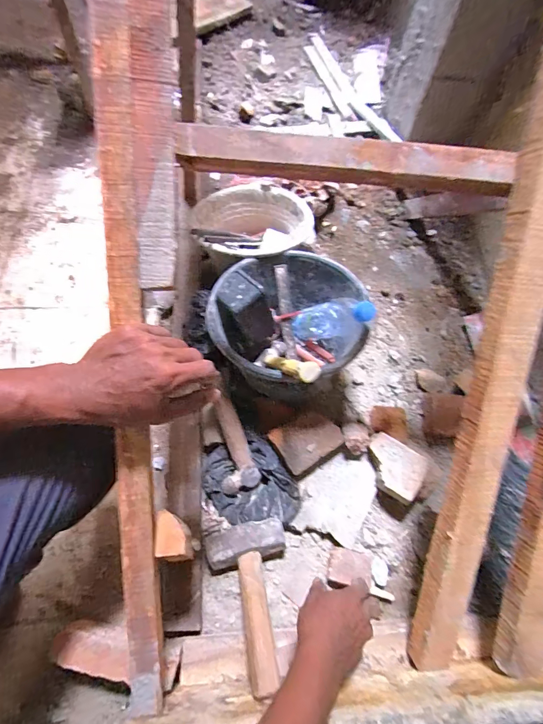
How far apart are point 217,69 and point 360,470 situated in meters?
1.34

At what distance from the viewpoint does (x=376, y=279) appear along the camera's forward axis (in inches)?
36.38

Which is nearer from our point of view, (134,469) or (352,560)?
(134,469)

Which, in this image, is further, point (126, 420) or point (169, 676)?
point (169, 676)

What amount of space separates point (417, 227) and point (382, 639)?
3.130 feet

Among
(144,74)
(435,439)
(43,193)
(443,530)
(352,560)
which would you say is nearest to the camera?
(144,74)

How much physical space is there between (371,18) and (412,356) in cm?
135.8

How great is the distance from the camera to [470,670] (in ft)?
1.74

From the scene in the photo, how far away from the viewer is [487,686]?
483 mm

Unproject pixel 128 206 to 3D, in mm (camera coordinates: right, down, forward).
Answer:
(-139, -152, 357)

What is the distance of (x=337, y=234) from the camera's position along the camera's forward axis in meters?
0.98

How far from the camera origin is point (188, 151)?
363 millimetres

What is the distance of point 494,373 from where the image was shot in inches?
16.54

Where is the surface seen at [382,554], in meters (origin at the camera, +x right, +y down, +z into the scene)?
(0.194, 0.336, 0.641)

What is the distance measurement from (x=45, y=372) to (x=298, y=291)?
1.691 feet

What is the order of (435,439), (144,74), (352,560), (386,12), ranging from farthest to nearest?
(386,12), (435,439), (352,560), (144,74)

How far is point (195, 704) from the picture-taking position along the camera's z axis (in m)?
0.47

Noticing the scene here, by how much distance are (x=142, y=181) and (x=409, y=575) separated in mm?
718

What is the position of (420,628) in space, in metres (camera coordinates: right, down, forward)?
(0.212, 0.377, 0.519)

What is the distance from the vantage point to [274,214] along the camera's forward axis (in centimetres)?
80.9

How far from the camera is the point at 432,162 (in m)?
0.39

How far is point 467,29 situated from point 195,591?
1.18 meters

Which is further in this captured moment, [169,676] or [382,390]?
[382,390]
